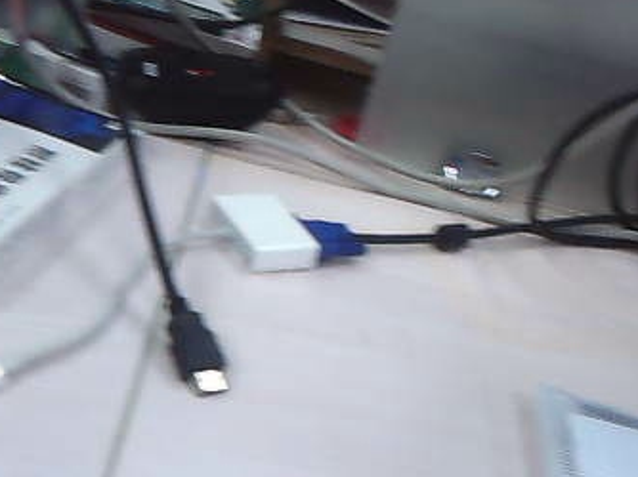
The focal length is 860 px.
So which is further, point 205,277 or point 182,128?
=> Point 182,128.
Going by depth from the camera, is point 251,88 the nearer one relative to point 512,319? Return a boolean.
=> False
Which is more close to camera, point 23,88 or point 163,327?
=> Point 163,327.
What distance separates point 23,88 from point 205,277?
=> 18.2 centimeters.
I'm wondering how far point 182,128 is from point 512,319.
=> 24.7 centimeters.
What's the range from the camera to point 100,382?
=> 34.3 centimeters.
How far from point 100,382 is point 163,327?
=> 5.1 centimeters.
